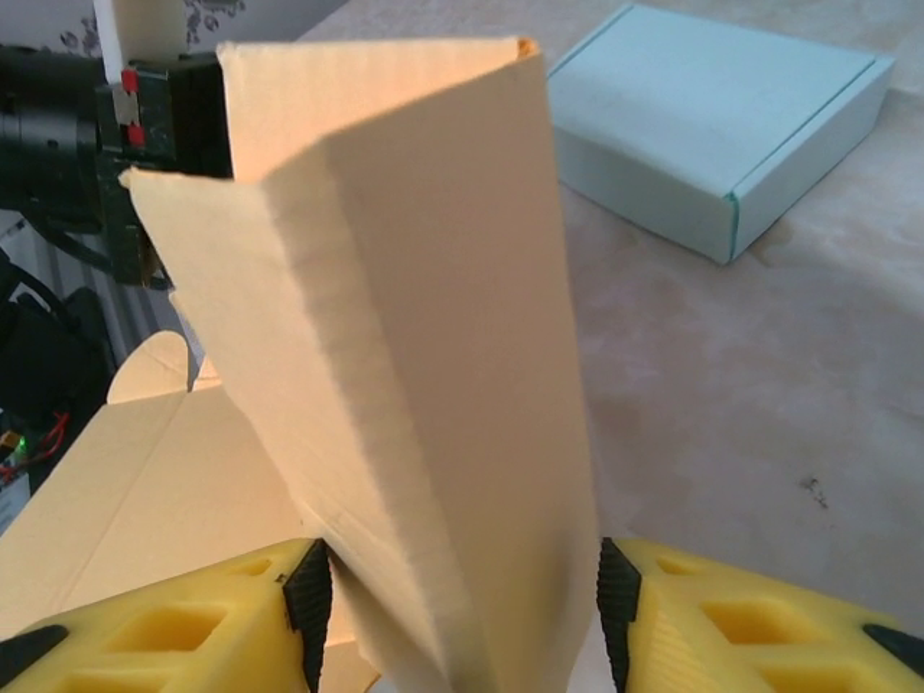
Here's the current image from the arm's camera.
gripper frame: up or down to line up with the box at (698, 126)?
Move the gripper up.
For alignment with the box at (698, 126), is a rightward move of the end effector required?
yes
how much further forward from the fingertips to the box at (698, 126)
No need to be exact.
That'd be 22 centimetres.
